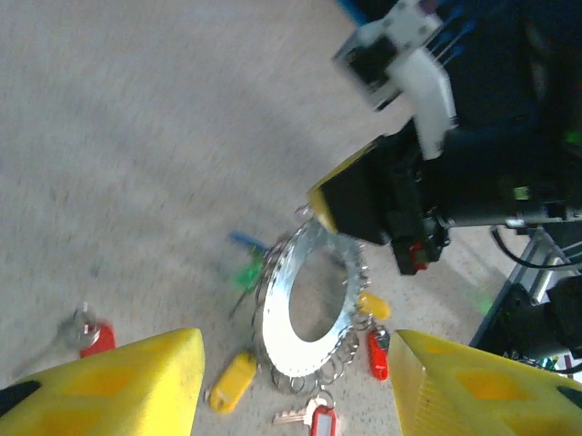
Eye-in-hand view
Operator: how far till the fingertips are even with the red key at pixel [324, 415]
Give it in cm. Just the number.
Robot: 12.5
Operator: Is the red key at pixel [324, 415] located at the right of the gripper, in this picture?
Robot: Yes.
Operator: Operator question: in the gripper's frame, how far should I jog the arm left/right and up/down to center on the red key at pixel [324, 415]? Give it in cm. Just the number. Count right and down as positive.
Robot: (2.5, 21.7)
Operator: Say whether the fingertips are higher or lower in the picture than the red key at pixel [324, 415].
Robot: Higher.
